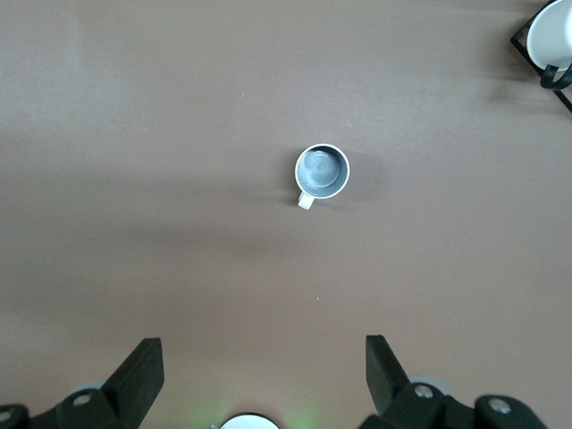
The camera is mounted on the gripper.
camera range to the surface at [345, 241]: 63.9 centimetres
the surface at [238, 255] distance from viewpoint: 65.7 centimetres
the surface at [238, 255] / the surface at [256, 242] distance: 4.3 centimetres
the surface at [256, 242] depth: 65.0 centimetres
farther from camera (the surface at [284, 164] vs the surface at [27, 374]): The surface at [27, 374]
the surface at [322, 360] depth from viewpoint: 69.0 centimetres
